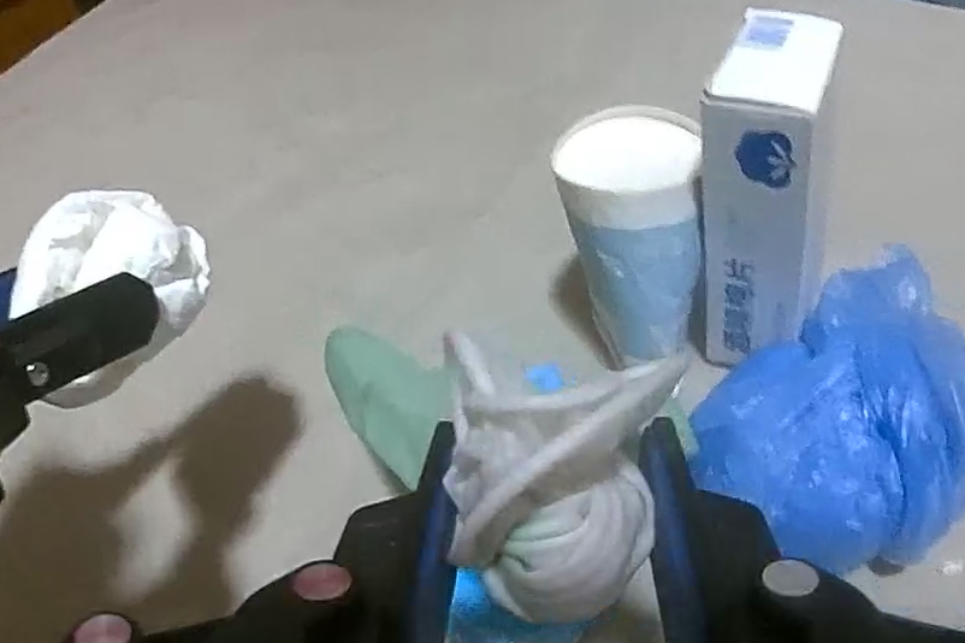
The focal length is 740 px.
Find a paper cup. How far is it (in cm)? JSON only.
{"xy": [632, 239], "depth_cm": 21.2}
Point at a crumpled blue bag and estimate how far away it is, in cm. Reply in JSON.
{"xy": [854, 431], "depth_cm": 17.5}
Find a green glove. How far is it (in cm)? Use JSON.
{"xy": [385, 395], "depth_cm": 24.5}
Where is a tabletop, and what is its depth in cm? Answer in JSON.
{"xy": [313, 106], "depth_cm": 45.7}
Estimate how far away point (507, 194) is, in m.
0.344
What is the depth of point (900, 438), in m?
0.165
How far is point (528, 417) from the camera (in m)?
0.110
